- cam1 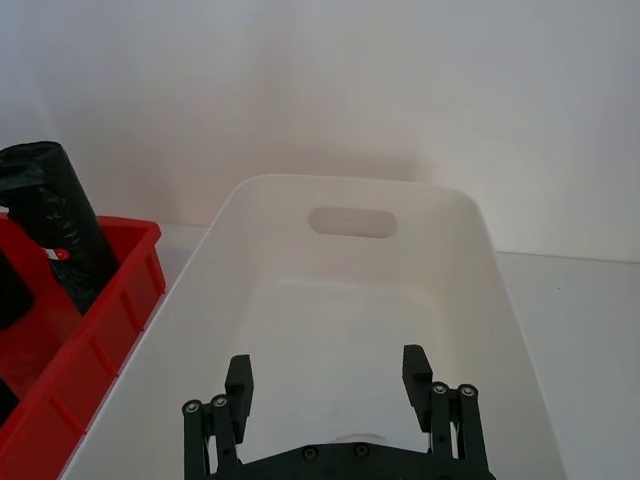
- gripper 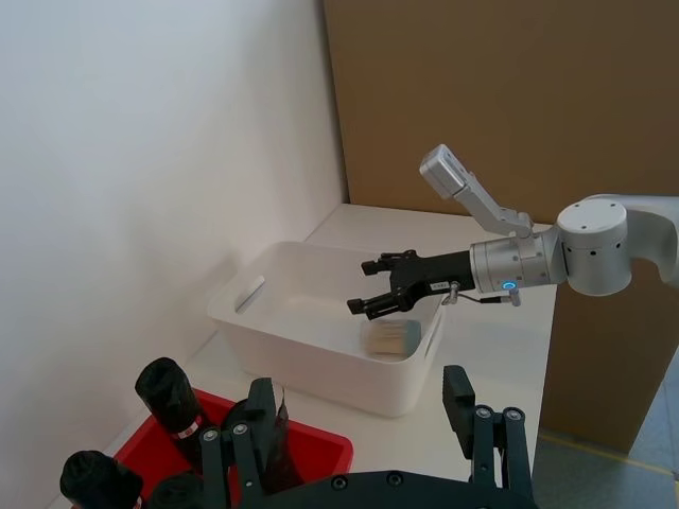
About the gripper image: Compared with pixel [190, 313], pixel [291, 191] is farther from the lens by 19 cm.
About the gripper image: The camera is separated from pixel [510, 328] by 61 cm.
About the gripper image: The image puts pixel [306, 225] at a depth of 91 cm.
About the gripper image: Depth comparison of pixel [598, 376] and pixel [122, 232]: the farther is pixel [598, 376].
